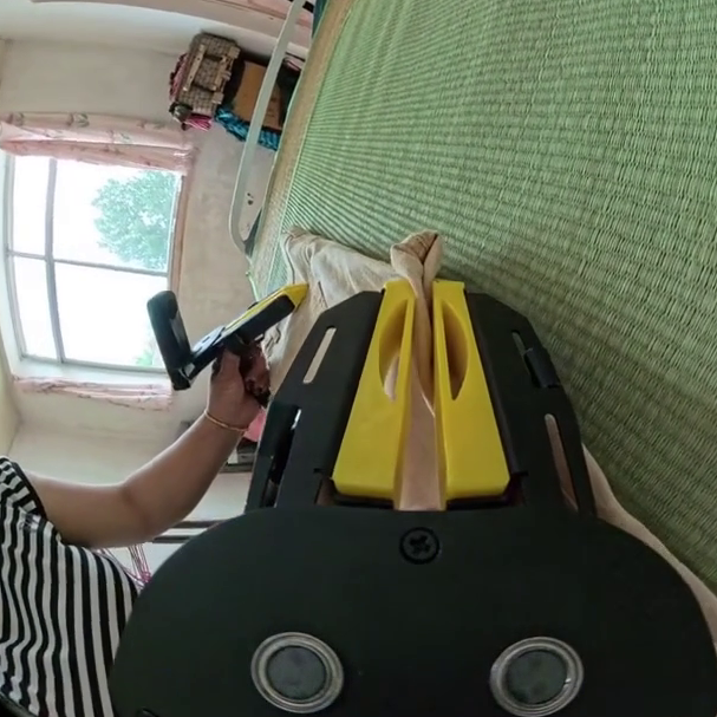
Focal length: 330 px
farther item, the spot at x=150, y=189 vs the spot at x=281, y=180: The spot at x=150, y=189
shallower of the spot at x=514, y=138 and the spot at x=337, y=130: The spot at x=514, y=138
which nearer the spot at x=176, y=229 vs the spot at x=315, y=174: The spot at x=315, y=174
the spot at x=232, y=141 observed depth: 2622 mm
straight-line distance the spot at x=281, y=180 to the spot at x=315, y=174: 327 mm
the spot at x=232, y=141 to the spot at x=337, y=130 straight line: 2987 mm
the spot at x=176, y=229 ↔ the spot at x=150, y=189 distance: 491 mm
